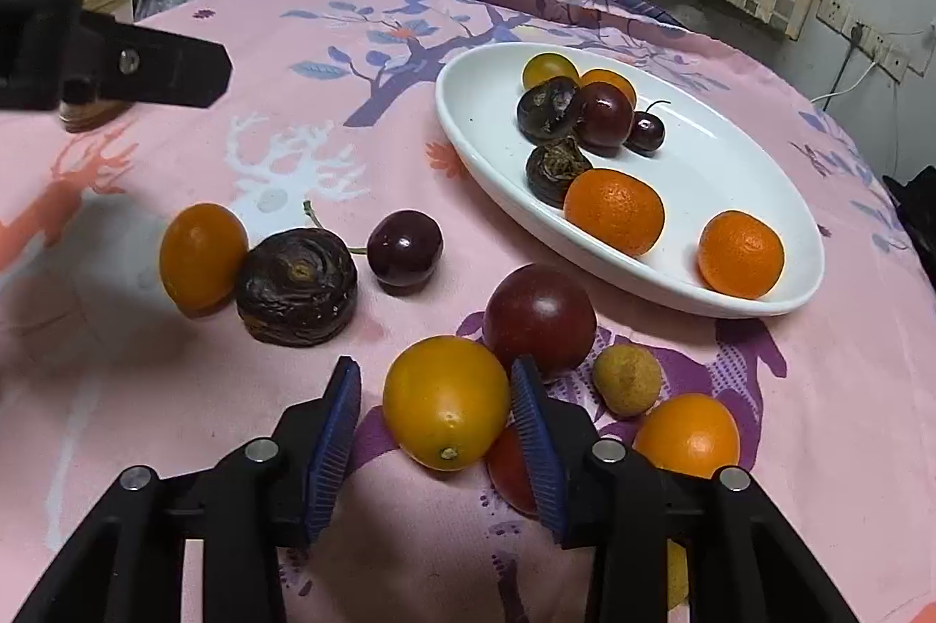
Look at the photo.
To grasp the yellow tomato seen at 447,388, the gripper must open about 0.035 meters.
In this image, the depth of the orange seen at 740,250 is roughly 0.160 meters.
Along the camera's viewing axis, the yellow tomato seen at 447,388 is 0.110 meters out.
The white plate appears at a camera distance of 0.266 meters.
